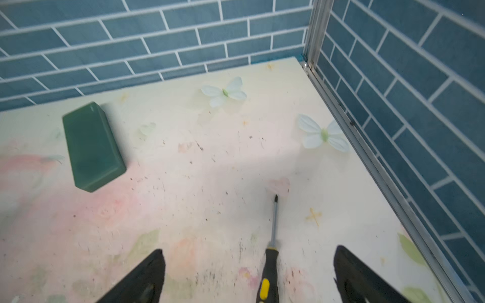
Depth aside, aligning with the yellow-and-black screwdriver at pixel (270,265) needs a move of 3 cm right and 13 cm down.
